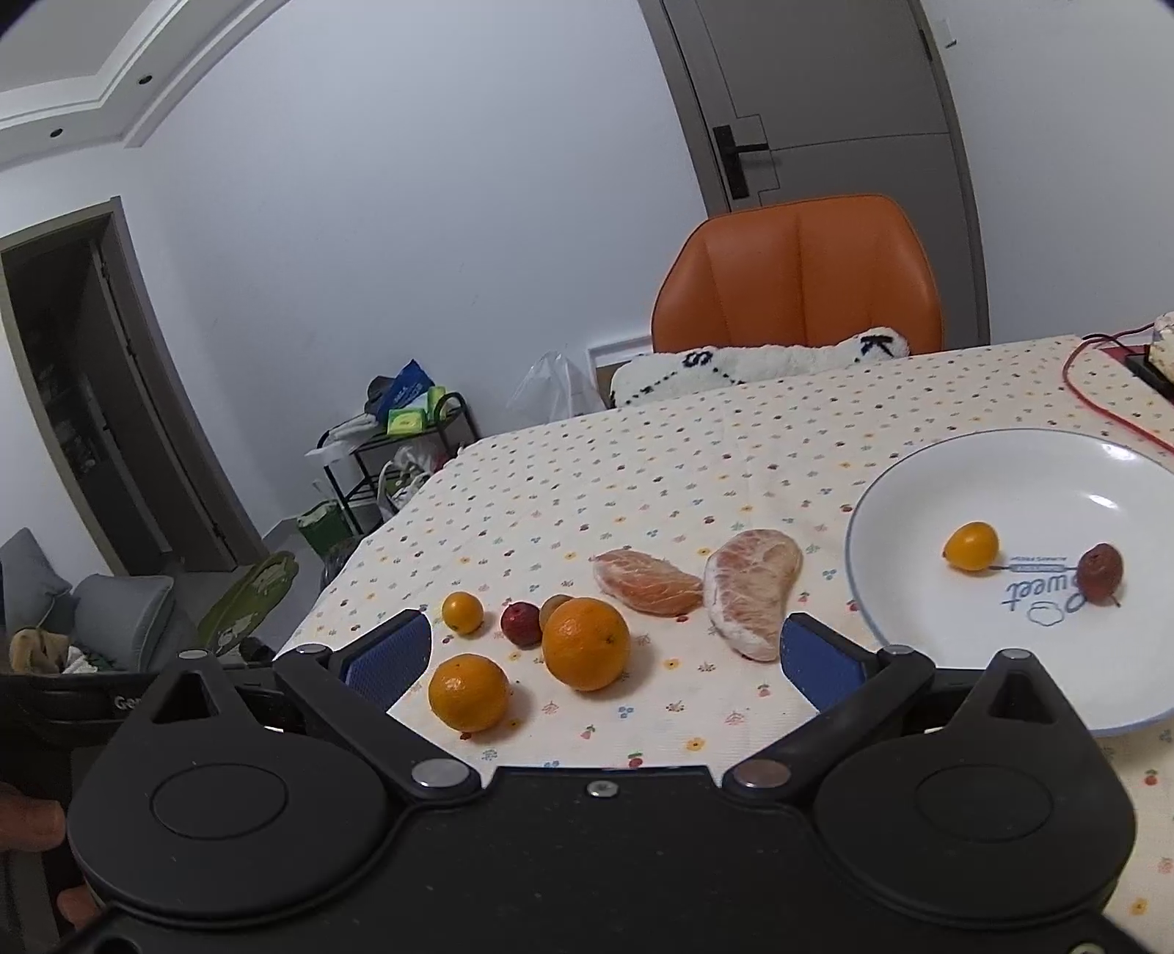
To slide the small yellow fruit located at (x=972, y=548) away from the centre of the photo, which side of it should I push, right or left?
Left.
From the camera's view, which side of the small yellow fruit located at (x=972, y=548) faces away from the orange located at (x=585, y=637), left or right, so a sideways reach there won't hit the orange located at (x=585, y=637)?
Right.
